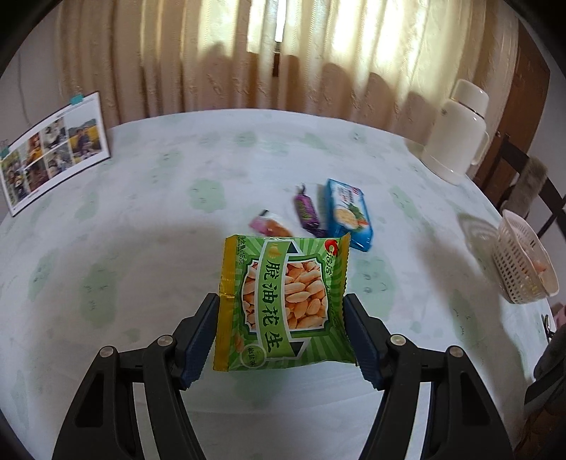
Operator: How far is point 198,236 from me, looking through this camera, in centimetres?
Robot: 20.0
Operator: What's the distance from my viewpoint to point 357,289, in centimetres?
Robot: 18.0
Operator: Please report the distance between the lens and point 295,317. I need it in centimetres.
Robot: 10.5
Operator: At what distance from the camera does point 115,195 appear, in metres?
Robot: 0.228
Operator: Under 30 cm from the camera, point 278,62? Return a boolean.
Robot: false
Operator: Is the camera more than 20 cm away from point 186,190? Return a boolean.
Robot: true
